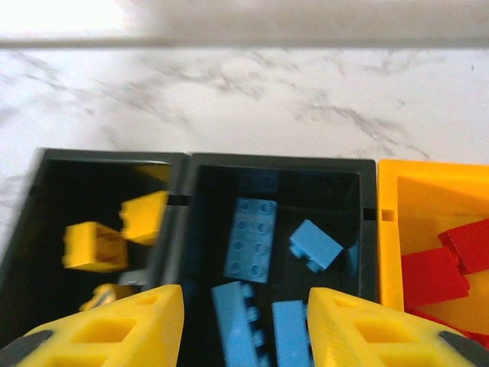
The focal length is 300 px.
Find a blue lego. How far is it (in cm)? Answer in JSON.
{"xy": [252, 232], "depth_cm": 23.2}
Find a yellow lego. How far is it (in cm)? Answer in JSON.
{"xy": [95, 248], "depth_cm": 22.7}
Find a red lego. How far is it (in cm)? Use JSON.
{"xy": [467, 240], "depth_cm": 20.9}
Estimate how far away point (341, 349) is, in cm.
6.4
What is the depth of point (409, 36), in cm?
30.0
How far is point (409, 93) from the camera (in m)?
0.28
